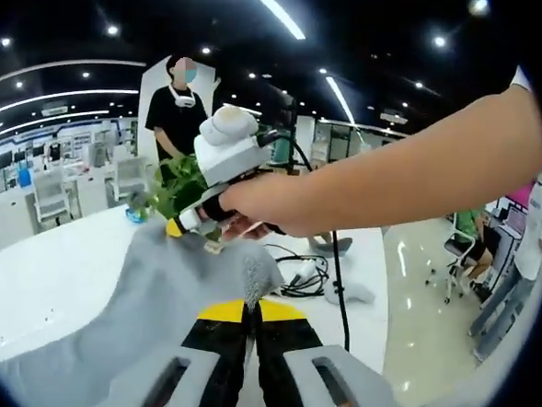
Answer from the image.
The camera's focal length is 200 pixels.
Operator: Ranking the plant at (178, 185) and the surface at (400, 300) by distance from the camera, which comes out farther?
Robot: surface at (400, 300)
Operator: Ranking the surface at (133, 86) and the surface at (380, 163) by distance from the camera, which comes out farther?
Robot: surface at (133, 86)
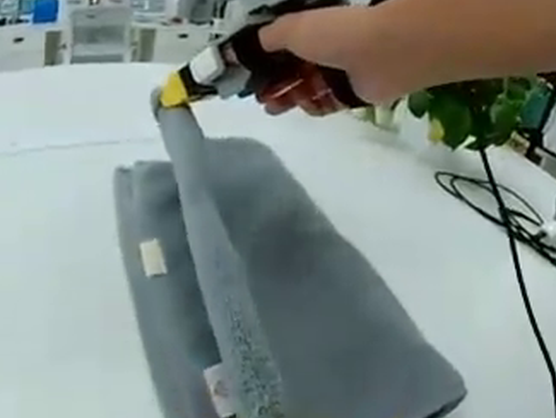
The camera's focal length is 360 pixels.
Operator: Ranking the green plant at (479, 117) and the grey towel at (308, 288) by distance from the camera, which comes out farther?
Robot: green plant
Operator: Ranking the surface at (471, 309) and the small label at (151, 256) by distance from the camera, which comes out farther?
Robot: surface at (471, 309)
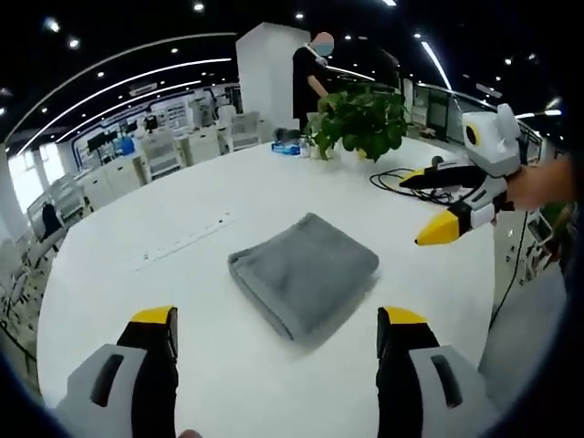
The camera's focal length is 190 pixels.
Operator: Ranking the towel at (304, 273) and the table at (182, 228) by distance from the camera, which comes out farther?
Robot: table
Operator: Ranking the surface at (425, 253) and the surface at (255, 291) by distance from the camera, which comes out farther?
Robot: surface at (425, 253)
